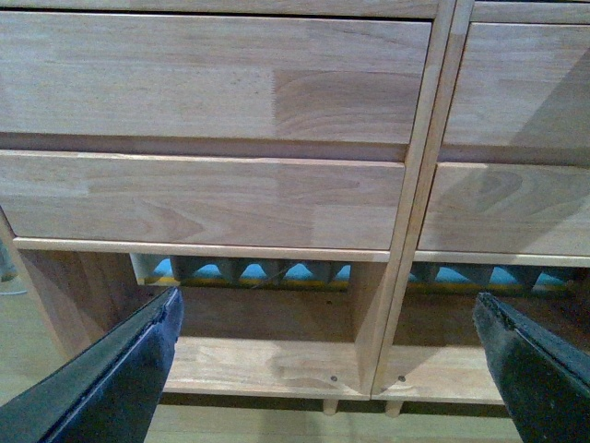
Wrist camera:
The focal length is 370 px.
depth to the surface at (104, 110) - 41.1 cm
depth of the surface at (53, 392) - 6.3 cm
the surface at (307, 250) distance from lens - 51.3 cm
